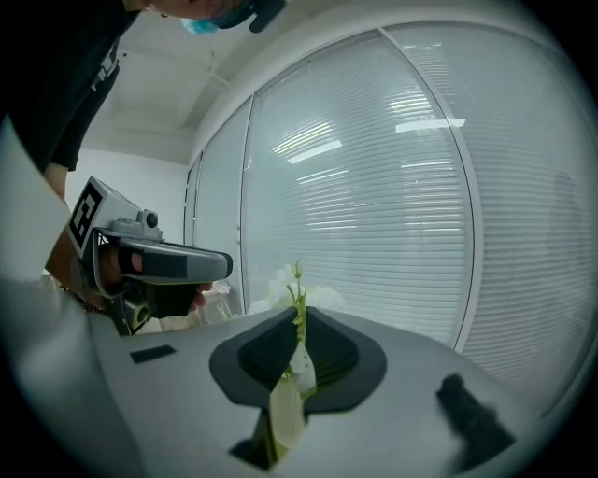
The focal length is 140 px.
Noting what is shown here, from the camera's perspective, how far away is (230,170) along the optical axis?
3.361 ft

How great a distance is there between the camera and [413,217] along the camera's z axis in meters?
0.38

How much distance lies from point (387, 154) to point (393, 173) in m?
0.08

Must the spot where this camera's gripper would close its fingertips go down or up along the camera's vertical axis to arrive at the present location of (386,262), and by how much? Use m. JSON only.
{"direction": "down", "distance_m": 0.033}

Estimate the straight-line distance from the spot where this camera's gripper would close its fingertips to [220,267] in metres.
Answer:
0.07

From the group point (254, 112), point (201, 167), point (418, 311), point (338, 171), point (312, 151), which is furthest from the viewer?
point (201, 167)

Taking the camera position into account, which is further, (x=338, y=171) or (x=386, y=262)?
(x=338, y=171)

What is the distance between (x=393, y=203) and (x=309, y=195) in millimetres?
347

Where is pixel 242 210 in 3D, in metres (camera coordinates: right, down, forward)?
(-0.397, -0.187, 0.911)

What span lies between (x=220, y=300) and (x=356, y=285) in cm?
96.2

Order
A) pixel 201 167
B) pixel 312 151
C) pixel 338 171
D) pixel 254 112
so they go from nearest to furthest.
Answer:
pixel 338 171 → pixel 312 151 → pixel 254 112 → pixel 201 167

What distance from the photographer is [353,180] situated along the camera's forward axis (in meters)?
0.50

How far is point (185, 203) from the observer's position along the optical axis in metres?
2.07

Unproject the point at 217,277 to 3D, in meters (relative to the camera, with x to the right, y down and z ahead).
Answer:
(-0.074, 0.035, 0.111)

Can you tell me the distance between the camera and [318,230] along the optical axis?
1.951ft

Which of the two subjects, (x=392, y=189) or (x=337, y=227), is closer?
(x=392, y=189)

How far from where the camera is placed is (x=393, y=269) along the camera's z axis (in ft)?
1.38

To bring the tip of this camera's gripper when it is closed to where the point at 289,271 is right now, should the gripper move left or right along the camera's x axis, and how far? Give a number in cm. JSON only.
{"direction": "left", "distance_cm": 5.0}

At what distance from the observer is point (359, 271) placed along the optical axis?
0.49 meters

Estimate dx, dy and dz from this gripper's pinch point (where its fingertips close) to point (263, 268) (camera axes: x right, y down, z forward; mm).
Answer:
(-208, 126, 691)

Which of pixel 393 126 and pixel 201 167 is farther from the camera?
pixel 201 167

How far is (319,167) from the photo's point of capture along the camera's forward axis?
589mm

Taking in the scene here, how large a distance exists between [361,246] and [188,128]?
3719 mm

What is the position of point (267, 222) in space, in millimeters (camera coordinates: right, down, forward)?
(-185, -86, 776)

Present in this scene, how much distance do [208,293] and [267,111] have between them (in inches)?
53.79

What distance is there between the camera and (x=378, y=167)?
442mm

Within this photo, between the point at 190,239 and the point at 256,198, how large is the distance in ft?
5.35
